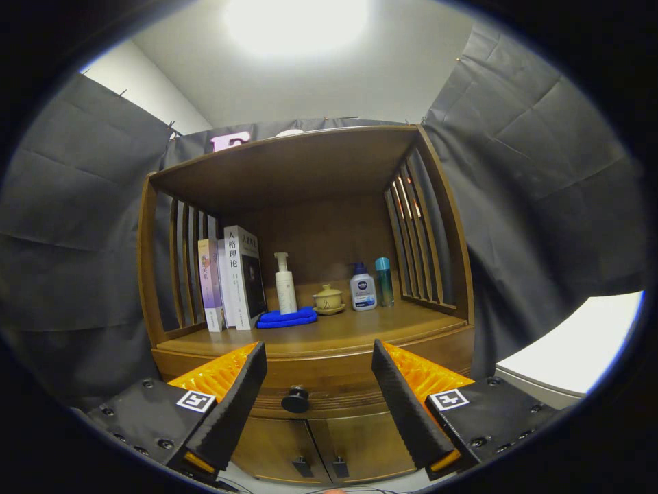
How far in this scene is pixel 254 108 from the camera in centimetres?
177.5

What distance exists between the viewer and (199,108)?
152.6 cm

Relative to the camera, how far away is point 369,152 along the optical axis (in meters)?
0.415

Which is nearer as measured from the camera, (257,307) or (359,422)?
(359,422)

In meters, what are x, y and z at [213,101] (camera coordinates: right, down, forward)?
(-1.105, -1.654, 1.516)

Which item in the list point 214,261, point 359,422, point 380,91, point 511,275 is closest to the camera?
point 359,422

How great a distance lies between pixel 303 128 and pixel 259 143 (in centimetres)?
137.3

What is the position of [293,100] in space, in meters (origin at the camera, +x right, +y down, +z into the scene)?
(-0.332, -1.675, 1.751)

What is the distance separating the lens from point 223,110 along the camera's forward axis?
5.511 feet

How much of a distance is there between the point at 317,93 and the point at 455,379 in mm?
2414

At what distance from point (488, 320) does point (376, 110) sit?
2400 mm

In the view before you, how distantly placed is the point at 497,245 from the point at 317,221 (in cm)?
84.4

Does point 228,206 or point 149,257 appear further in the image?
point 228,206

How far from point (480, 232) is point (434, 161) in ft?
2.705

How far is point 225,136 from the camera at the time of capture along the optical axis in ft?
4.253

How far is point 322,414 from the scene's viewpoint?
0.763 ft

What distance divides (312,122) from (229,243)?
1471mm

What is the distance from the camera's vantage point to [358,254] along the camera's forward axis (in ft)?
2.130

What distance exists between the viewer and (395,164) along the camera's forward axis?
1.535ft

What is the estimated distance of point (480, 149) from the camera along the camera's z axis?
0.915 metres

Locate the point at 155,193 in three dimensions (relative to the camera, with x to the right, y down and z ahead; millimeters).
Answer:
(-361, -133, 353)

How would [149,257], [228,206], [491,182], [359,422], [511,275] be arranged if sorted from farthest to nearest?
[491,182] → [511,275] → [228,206] → [149,257] → [359,422]

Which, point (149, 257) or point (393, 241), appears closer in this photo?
point (149, 257)
